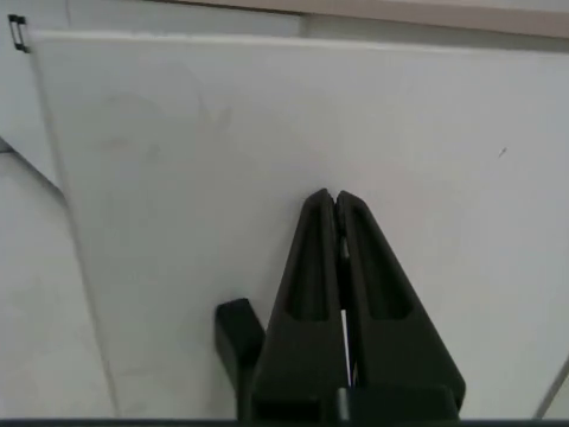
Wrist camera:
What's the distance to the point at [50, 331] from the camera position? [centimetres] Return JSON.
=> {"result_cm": 95.6}
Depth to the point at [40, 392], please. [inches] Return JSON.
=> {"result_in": 32.2}
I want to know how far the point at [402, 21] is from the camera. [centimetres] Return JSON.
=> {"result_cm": 38.4}
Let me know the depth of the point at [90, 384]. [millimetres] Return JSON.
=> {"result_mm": 839}
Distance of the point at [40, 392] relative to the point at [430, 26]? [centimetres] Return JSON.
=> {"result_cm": 95.8}
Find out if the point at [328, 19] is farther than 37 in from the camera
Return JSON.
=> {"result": false}
